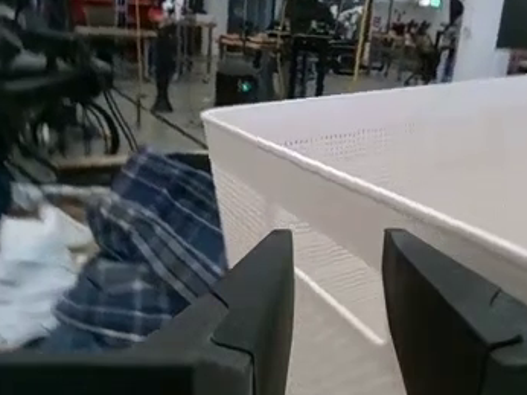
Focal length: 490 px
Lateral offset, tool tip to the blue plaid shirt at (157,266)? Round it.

0.10 meters left

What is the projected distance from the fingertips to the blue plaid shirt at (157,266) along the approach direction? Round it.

0.20 meters

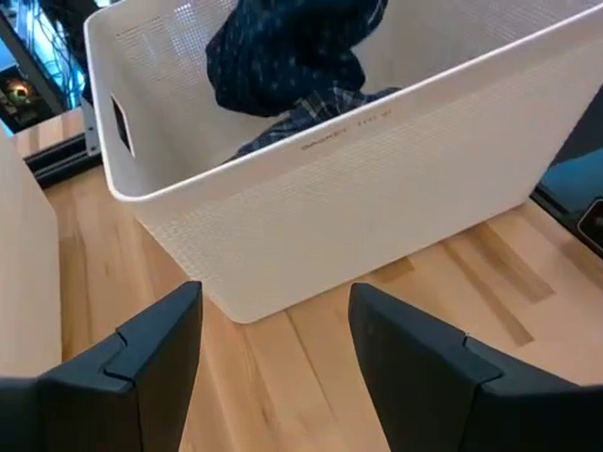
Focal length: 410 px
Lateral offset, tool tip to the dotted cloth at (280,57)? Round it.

0.02 meters right

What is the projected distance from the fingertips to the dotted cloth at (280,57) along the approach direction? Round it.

0.29 meters

